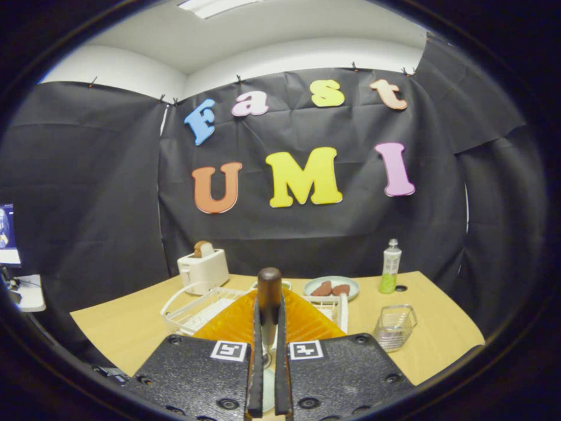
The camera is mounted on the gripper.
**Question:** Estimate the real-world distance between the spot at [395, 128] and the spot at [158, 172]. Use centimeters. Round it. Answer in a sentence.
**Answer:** Going straight from the spot at [395, 128] to the spot at [158, 172] covers 145 centimeters.

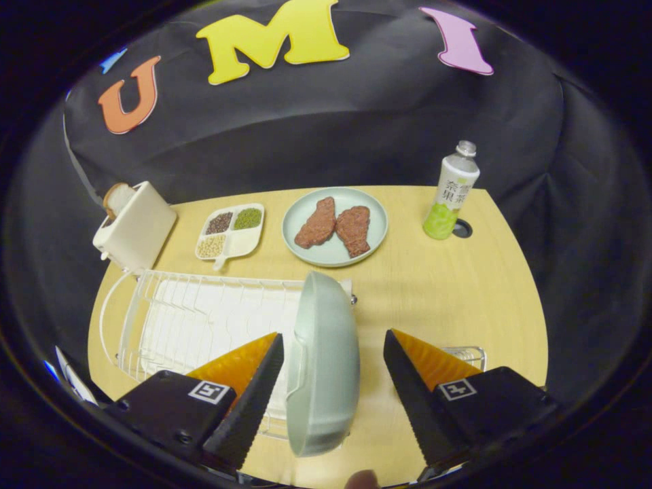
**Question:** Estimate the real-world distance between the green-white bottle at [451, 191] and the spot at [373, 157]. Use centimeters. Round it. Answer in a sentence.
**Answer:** Going straight from the green-white bottle at [451, 191] to the spot at [373, 157] covers 33 centimeters.

